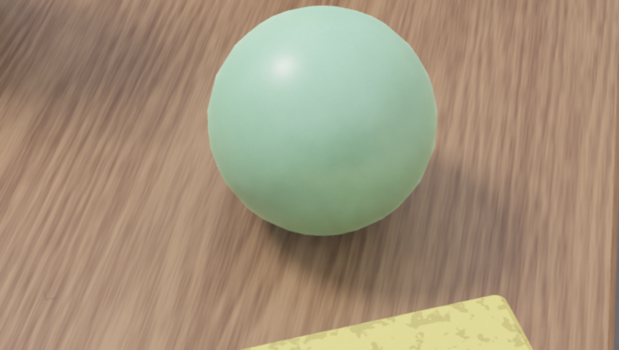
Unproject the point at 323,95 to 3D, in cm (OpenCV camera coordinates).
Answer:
(0.4, -2.1, 36.5)

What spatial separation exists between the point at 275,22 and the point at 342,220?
0.192 ft

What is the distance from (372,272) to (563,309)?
2.19 inches

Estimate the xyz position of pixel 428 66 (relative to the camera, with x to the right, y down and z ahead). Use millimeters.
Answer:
(41, -37, 473)

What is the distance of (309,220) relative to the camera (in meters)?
0.382

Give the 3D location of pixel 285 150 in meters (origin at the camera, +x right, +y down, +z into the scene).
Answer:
(-0.007, -0.007, 0.368)

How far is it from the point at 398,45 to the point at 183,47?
0.119 m

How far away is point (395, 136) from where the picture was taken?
0.372 m

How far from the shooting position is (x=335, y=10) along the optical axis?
1.266 ft

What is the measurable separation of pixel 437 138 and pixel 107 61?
118 mm

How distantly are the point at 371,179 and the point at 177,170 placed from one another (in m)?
0.083

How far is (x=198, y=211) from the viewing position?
1.371 ft

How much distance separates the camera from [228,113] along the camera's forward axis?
14.86 inches

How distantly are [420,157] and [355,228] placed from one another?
28mm

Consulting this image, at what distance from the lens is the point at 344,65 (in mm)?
368

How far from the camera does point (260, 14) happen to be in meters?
0.494

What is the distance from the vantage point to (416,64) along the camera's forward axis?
0.385 m

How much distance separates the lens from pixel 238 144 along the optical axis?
37.6 cm
